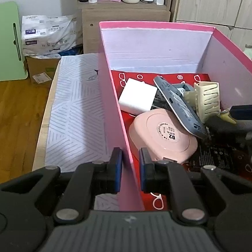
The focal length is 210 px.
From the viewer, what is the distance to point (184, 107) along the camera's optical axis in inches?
10.62

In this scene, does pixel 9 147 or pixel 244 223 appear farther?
pixel 9 147

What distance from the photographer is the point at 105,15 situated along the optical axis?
98.0 centimetres

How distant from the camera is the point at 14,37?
1.252 meters

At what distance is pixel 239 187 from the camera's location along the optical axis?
7.5 centimetres

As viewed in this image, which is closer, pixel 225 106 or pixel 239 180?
pixel 239 180

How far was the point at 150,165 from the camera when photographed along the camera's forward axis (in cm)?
11.2

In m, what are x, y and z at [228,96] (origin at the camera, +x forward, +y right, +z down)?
(0.322, 0.170, -0.046)

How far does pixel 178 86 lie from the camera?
0.316 meters

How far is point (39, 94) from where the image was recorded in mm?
1400

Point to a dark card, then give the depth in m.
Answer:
[210, 157], 0.249 m

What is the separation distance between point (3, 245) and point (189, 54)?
380 mm

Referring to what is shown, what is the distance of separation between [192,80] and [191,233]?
339 mm

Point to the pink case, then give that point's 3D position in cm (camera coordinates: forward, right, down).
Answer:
[163, 135], at (23.7, 4.2, 1.1)

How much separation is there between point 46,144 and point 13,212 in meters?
0.229

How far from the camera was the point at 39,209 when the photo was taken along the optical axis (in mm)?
68

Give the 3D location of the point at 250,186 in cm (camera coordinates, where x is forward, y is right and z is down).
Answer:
(7.2, 4.8, 2.5)

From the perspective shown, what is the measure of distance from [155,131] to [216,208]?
16.8 centimetres

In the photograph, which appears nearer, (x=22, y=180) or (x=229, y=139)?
(x=22, y=180)
